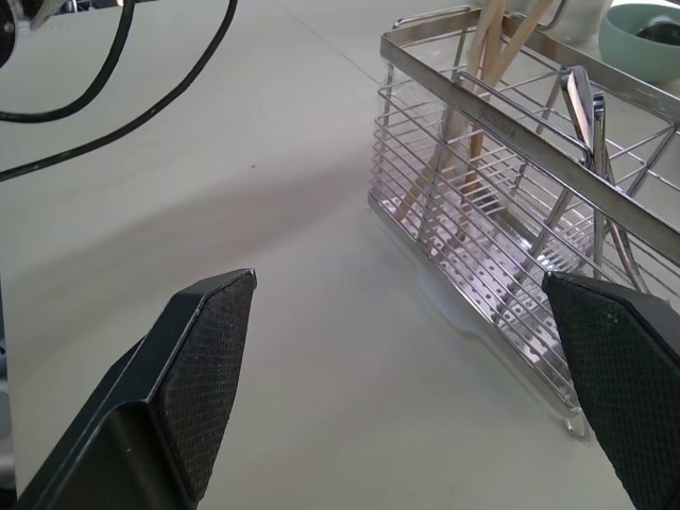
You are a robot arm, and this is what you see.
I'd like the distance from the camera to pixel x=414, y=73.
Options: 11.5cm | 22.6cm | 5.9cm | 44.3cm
22.6cm
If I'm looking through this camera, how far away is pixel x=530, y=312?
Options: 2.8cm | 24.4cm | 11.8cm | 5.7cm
24.4cm
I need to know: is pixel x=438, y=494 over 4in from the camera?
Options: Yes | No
Yes
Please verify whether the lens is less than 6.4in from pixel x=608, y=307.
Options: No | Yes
Yes
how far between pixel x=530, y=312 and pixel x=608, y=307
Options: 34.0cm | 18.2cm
18.2cm
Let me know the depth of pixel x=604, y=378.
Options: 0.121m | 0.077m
0.077m
